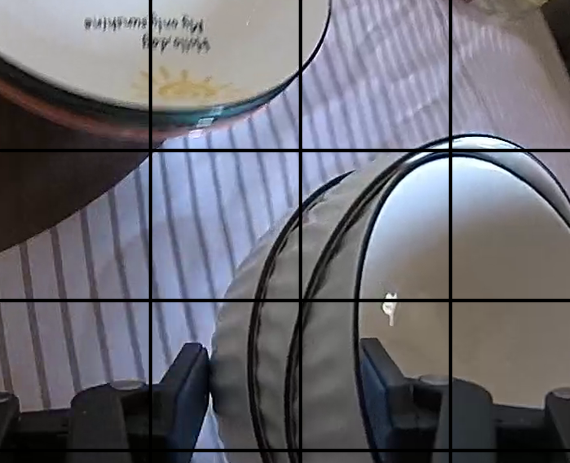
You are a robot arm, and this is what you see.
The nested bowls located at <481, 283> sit 18 cm from the camera.
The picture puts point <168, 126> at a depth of 21 cm.
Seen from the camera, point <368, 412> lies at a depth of 10 cm.
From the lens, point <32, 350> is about 20 cm away.
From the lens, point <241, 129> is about 29 cm away.
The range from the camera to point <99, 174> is 24 cm.
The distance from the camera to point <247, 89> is 24 cm.
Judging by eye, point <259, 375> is 12 cm from the camera.
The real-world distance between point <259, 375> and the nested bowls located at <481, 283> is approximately 9 cm.
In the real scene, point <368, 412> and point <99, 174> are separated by 17 cm, point to point.
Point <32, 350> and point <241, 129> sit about 14 cm from each other.
